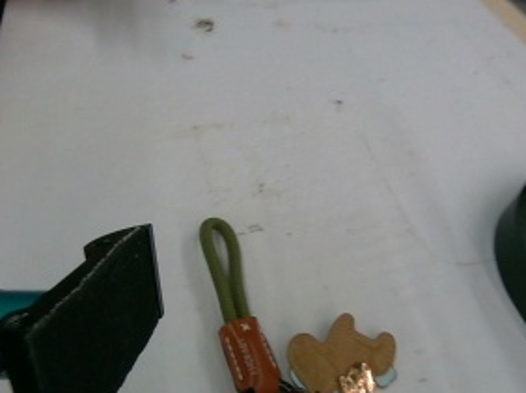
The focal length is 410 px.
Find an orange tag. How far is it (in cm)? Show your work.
Location: (243, 341)
Edge pixels: (231, 367), (271, 354)
Span in pixels = √((271 − 231)² + (367 − 354)²) = 42 px
True span ≈ 2.0 cm
Distance from the camera = focal length × true span / span in pixels = 410 × 2.0 / 42 = 19.5 cm
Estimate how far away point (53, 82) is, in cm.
30.7
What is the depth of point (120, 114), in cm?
29.5
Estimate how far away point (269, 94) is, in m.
0.331
